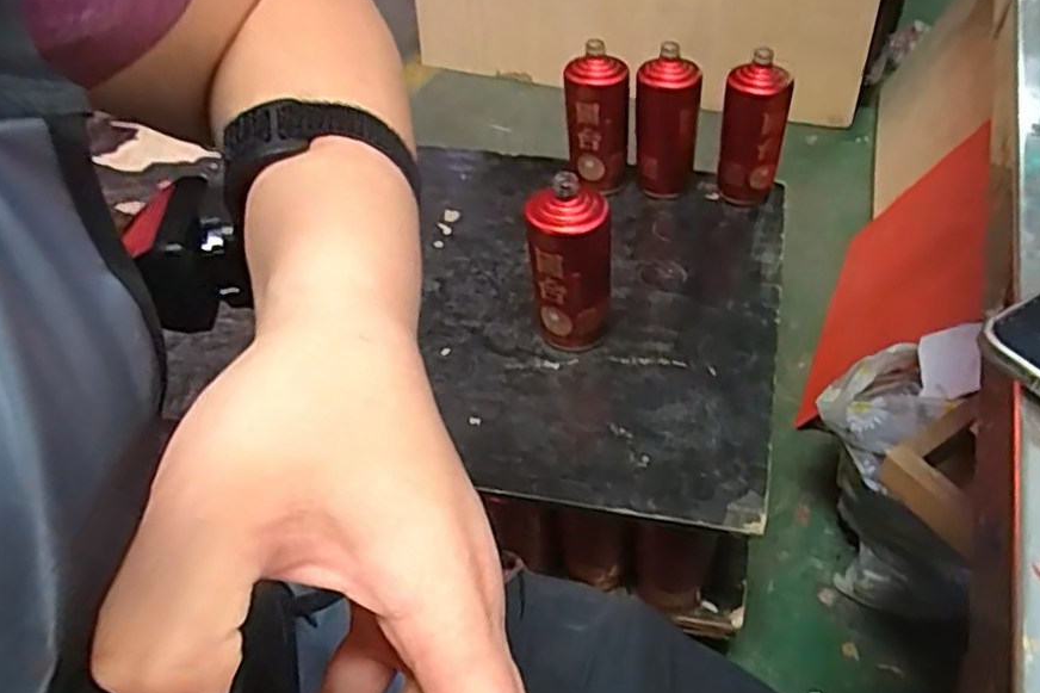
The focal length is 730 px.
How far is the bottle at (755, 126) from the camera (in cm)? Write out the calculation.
Endpoints: (767, 47), (736, 205)
Actual size ≈ 20.7 cm
Apparent size = √((767 - 736)² + (205 - 47)²) = 161 px
Distance from the camera = focal length · actual size / apparent size = 730 · 20.7 / 161 = 93.9 cm
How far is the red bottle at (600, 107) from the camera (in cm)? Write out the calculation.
Endpoints: (595, 38), (595, 190)
Actual size ≈ 19.8 cm
Apparent size = 190 - 38 = 152 px
Distance from the camera = focal length · actual size / apparent size = 730 · 19.8 / 152 = 95.1 cm
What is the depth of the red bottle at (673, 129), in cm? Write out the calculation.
Endpoints: (668, 41), (668, 197)
Actual size ≈ 20.4 cm
Apparent size = 197 - 41 = 156 px
Distance from the camera = focal length · actual size / apparent size = 730 · 20.4 / 156 = 95.5 cm
